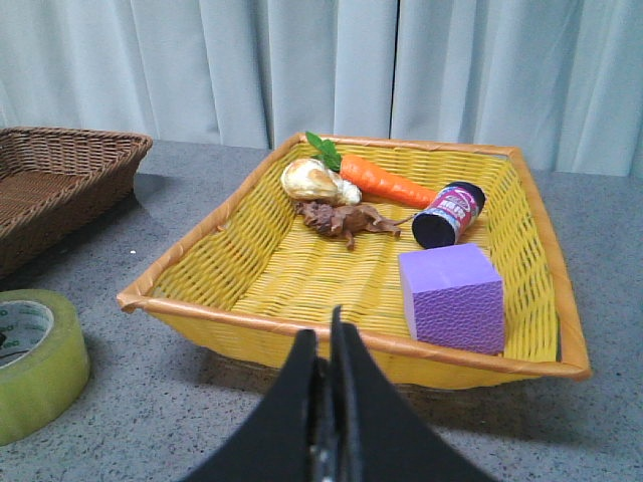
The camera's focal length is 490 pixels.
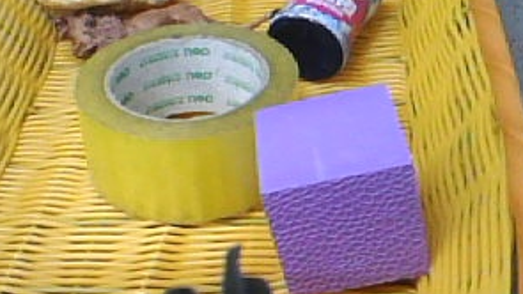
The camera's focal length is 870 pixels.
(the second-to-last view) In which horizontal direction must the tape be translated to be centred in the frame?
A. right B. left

A

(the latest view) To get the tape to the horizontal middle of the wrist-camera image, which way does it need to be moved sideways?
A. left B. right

B

